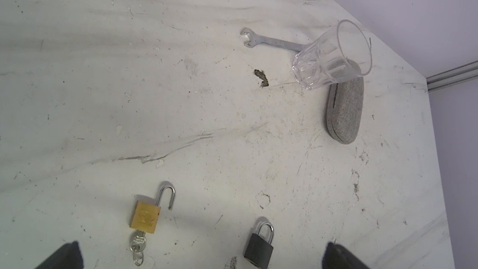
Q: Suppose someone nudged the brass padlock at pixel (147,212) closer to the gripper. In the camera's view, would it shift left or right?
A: right
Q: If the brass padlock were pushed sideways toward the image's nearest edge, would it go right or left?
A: left
